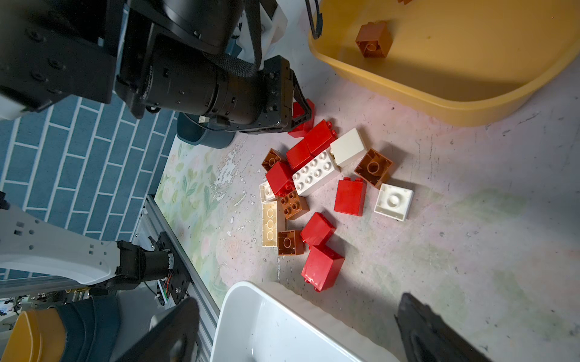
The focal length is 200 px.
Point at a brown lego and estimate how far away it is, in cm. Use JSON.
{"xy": [374, 39], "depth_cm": 24.2}
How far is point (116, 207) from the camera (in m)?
0.656
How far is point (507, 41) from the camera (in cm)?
19.5
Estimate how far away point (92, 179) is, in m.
0.590
